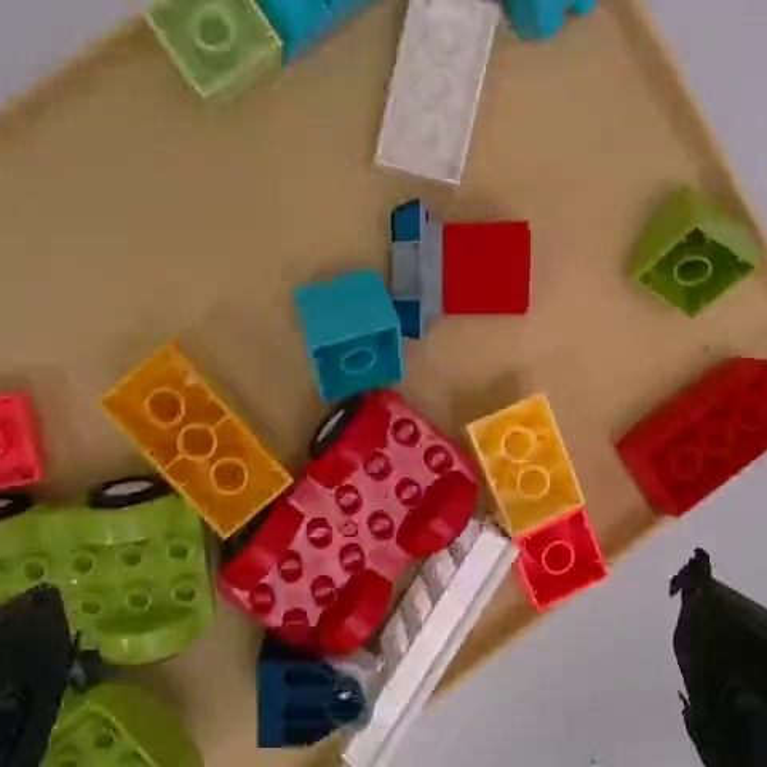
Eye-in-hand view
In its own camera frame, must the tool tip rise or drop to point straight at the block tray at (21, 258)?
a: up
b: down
a
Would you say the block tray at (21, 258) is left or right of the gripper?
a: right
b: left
b
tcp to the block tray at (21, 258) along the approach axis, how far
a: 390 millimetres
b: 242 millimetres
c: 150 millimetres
c
